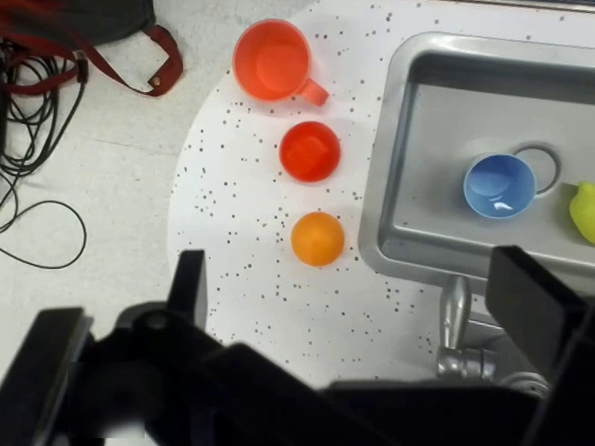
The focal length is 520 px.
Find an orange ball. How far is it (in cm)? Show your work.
Location: (317, 239)
Edges: (312, 212), (323, 265)
Size in pixels = √((323 - 312)² + (265 - 212)²) = 54 px
True size ≈ 4.2 cm
Distance = focal length · true size / size in pixels = 520 · 4.2 / 54 = 40.4 cm
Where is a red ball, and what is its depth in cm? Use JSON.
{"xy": [310, 152], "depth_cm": 39.4}
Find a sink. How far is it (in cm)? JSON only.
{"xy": [387, 166], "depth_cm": 40.4}
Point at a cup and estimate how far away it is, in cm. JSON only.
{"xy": [271, 61], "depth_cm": 38.5}
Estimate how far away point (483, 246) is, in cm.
45.0
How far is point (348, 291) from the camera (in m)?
0.434
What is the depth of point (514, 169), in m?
0.378
